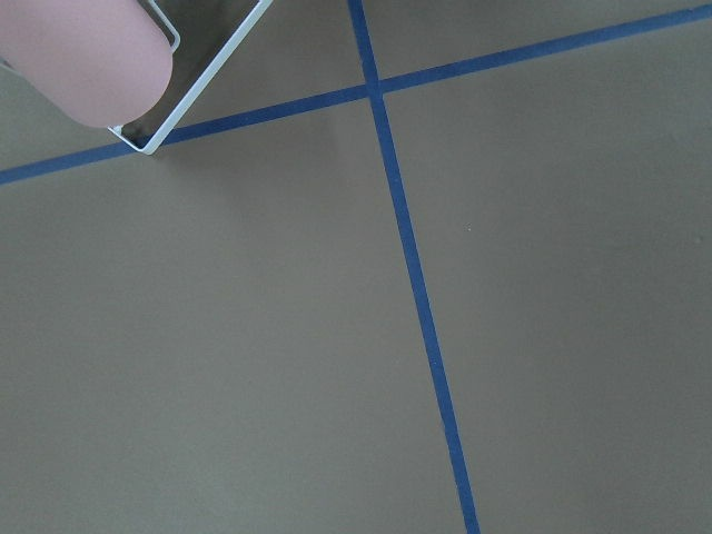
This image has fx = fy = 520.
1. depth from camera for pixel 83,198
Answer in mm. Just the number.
378
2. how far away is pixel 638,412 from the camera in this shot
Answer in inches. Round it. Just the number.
15
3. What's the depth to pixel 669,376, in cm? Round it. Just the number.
38
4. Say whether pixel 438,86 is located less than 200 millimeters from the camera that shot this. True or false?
False
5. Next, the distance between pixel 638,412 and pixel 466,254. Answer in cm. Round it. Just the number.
17
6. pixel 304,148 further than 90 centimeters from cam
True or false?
False
